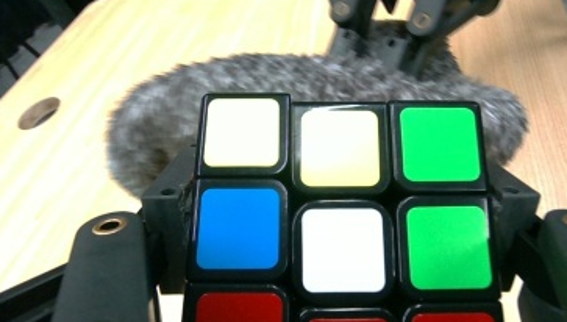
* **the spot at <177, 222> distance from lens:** 7.4 centimeters
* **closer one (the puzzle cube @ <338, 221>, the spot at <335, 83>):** the puzzle cube @ <338, 221>
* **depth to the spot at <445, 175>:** 6.9 centimeters
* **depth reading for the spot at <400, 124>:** 7.2 centimeters
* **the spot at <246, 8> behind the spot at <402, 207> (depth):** 34.4 centimeters
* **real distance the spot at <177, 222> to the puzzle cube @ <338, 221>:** 3.4 centimeters
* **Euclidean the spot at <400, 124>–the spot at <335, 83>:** 4.2 centimeters
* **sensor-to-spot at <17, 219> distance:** 29.4 centimeters
